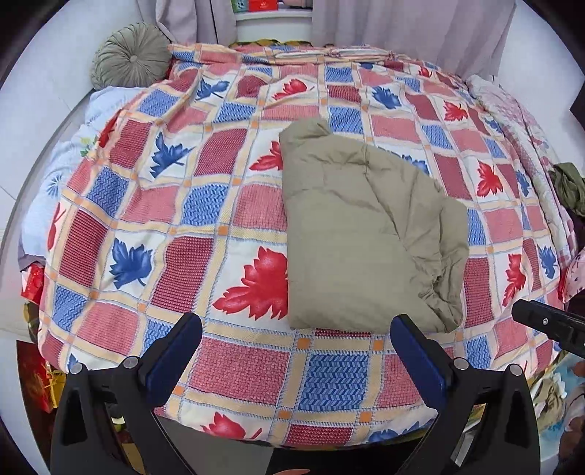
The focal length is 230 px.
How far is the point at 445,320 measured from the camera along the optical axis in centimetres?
25.5

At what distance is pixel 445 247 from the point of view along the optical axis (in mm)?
306

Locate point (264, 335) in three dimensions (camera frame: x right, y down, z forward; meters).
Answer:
(-0.047, 0.132, 0.332)

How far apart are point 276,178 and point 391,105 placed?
458 mm

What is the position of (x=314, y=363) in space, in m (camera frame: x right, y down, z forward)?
(0.030, 0.172, 0.312)

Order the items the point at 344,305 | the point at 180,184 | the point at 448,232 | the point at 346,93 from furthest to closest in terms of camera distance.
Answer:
the point at 346,93 → the point at 180,184 → the point at 448,232 → the point at 344,305

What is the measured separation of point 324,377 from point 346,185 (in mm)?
287

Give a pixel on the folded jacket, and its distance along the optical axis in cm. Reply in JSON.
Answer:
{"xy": [366, 234], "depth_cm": 28.5}

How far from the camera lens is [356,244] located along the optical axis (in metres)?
0.281

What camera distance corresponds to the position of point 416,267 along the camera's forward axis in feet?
0.921

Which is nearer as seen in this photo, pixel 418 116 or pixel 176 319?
pixel 176 319

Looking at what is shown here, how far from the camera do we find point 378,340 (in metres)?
0.329

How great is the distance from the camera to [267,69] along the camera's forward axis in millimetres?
570

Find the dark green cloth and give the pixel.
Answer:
(569,185)

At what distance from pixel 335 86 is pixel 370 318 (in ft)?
2.166

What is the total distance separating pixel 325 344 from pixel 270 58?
867mm

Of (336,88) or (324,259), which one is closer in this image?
(324,259)

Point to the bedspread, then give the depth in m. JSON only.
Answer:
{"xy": [219, 219], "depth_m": 0.392}

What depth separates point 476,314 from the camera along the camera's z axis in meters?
0.337

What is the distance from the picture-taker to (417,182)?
11.45 inches
